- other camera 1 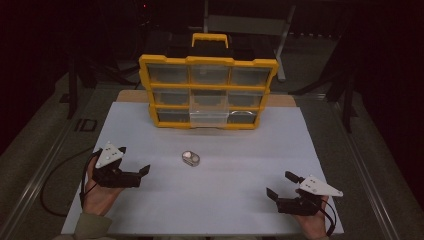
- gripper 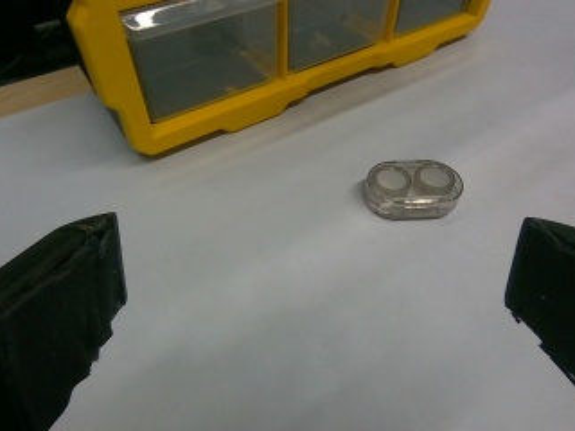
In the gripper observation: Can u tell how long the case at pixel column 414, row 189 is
6.5 centimeters
